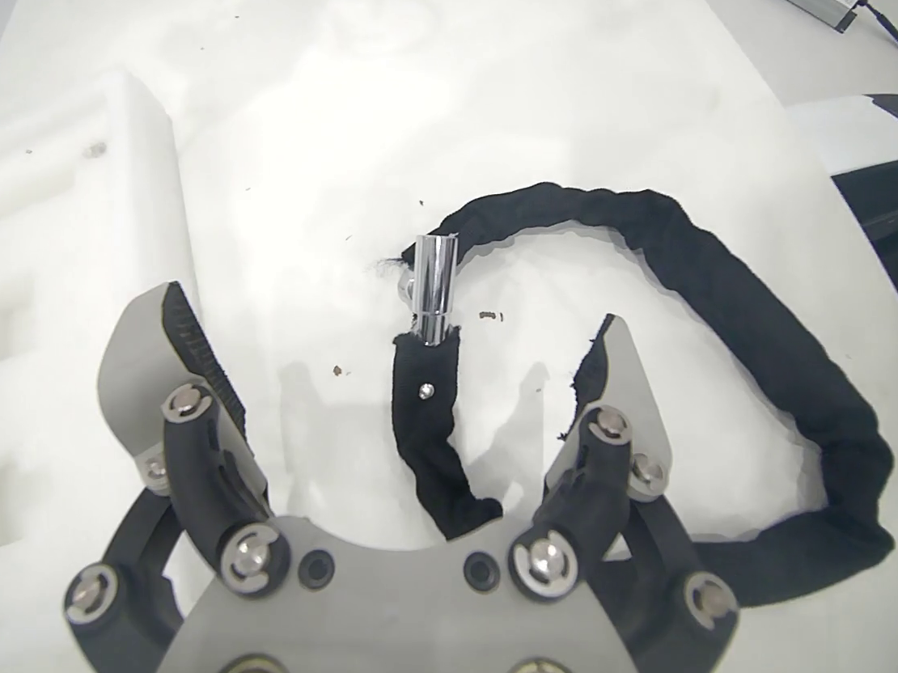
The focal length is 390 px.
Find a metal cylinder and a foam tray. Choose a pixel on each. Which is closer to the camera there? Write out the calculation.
Metal cylinder: at (434, 281), depth ≈ 16.8 cm
Foam tray: at (35, 202), depth ≈ 22.6 cm
Depths: 16.8 < 22.6
Closer to the camera: metal cylinder
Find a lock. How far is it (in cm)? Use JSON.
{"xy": [723, 267], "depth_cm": 16.7}
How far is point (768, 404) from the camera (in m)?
0.166
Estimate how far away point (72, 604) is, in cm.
6.0
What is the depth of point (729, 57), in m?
0.236
